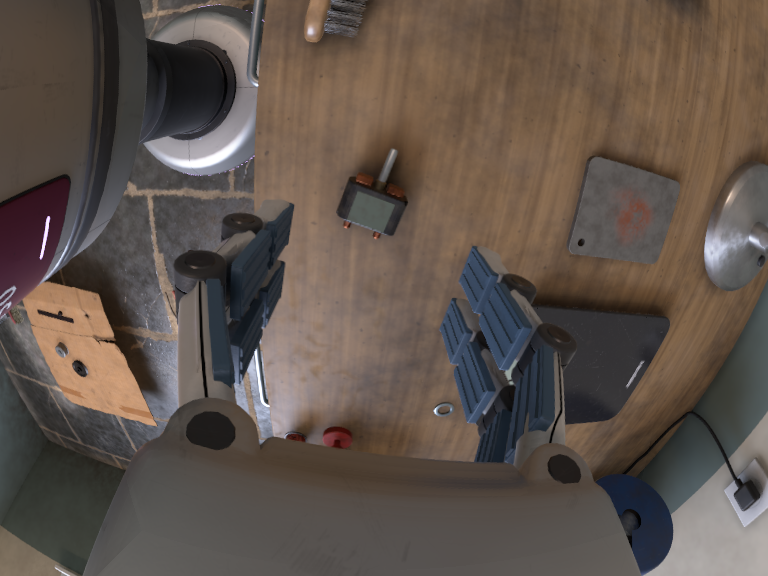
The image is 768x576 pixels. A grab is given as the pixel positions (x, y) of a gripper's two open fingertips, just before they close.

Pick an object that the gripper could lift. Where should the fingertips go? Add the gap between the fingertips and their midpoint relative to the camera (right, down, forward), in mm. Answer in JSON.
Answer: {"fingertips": [[322, 177], [427, 205]], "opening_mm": 82, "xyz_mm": [-6, -73, 261]}

